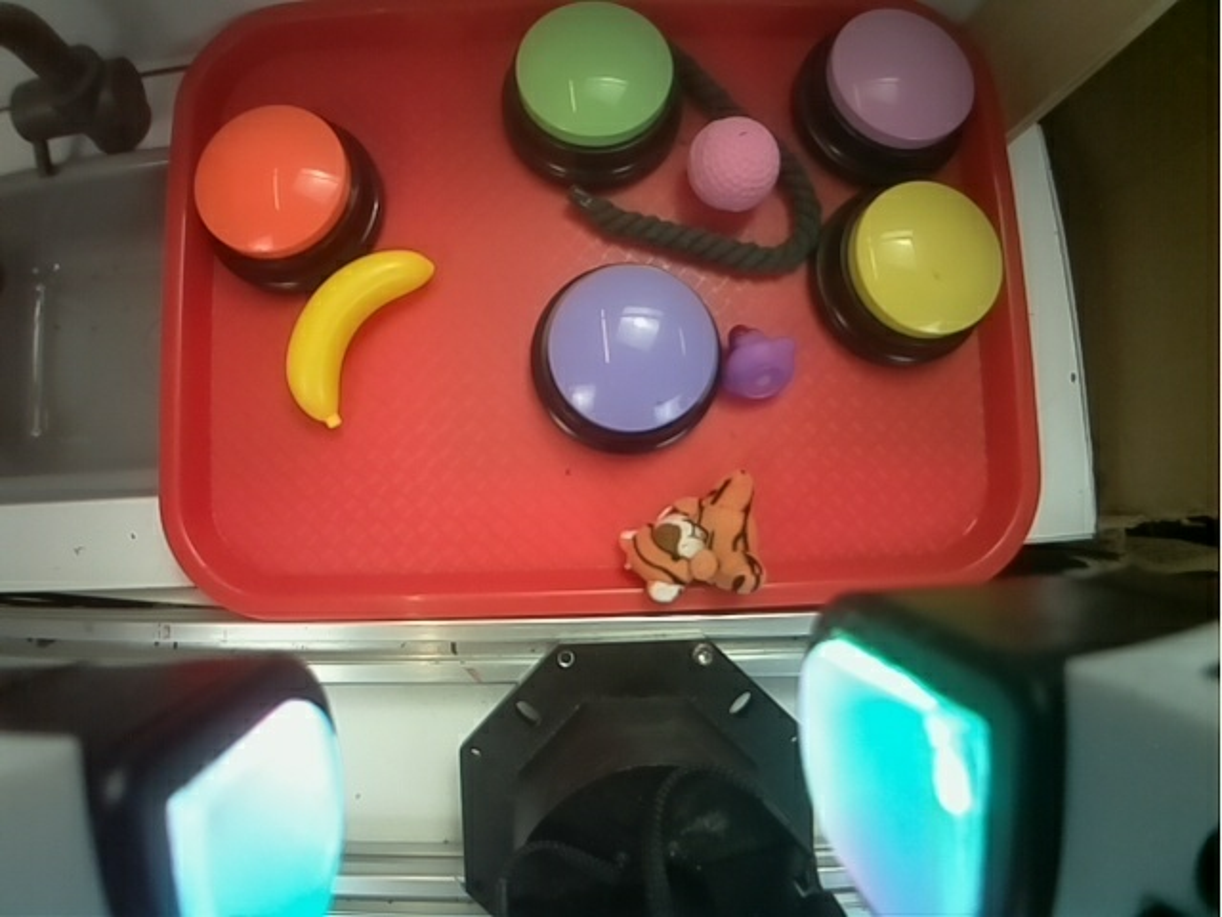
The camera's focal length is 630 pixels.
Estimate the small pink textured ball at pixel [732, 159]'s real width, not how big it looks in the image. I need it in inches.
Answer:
1.6 in wide.
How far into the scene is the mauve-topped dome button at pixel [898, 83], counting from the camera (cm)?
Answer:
About 27.2 cm from the camera.
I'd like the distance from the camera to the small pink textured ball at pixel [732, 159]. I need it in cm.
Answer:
Maybe 26.5 cm.
